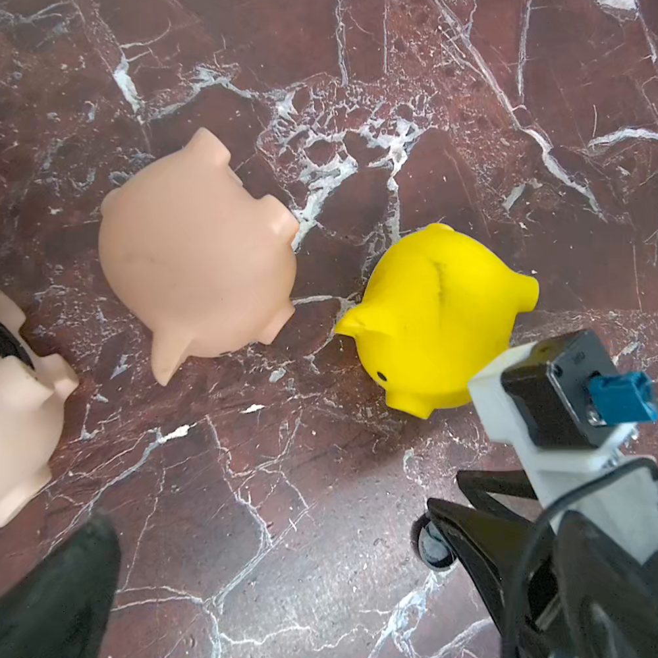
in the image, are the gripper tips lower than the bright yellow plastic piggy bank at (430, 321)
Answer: yes
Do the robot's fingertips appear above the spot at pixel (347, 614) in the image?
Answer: yes
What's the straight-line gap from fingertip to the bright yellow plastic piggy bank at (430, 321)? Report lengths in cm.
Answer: 17.8 centimetres
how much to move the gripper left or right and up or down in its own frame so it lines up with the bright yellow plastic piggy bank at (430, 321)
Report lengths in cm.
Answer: right by 5.7 centimetres / down by 5.0 centimetres
